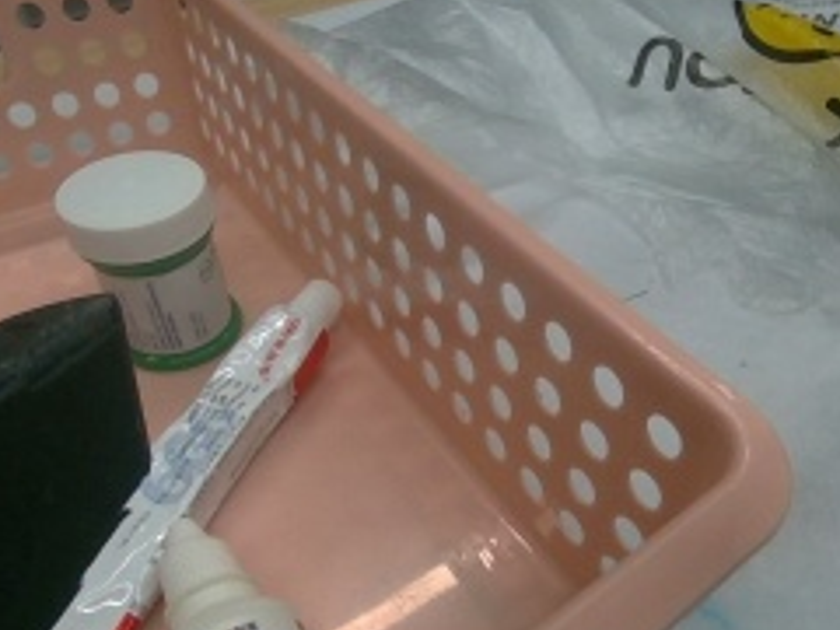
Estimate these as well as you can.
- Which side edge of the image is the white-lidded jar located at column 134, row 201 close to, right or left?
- Left
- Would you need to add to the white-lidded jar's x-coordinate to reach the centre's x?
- Yes
